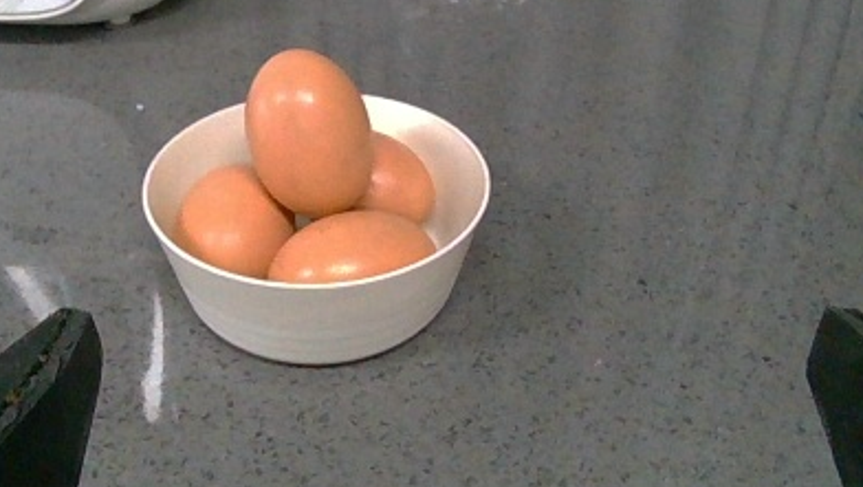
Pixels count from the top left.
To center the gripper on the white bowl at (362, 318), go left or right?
Left, that's it.

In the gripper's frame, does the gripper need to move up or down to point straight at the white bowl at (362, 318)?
To aim directly at the white bowl at (362, 318), the end effector must shift, in its own frame, down.

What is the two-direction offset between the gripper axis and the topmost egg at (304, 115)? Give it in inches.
It's 1 inch to the left and 3 inches down in the gripper's frame.

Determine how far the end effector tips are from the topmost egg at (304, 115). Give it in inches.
The gap is 8 inches.

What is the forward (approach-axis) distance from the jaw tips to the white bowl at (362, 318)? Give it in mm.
132 millimetres in the pointing direction.

